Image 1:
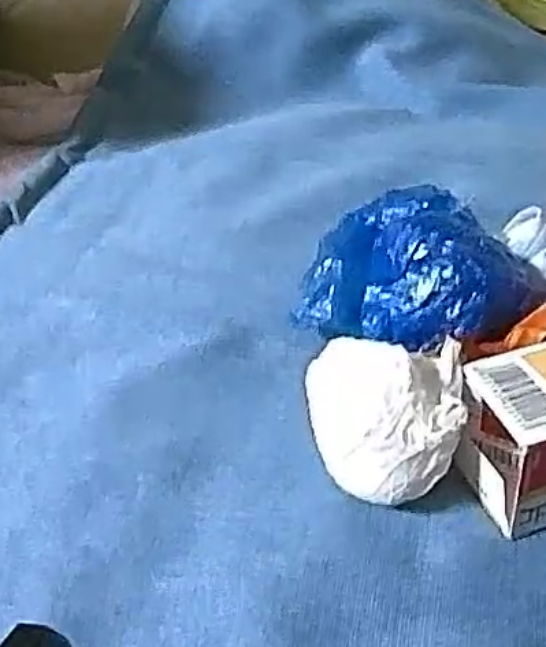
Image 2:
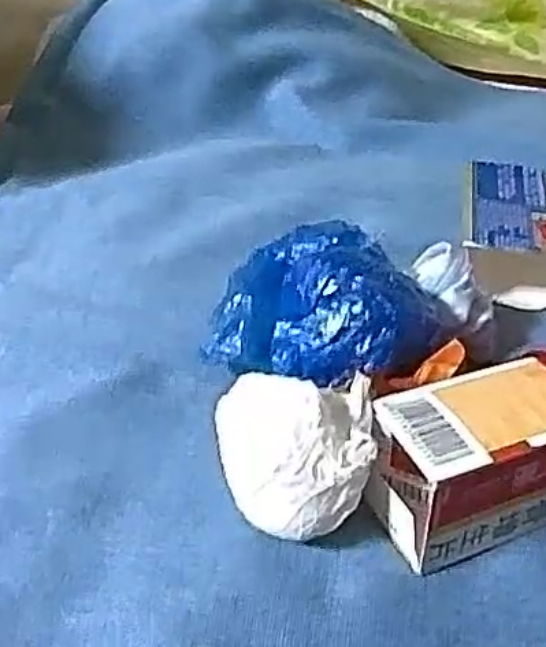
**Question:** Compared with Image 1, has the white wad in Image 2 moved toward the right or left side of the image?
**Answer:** left

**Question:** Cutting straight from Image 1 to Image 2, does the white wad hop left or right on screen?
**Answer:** left

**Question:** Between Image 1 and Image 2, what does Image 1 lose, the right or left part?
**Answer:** right

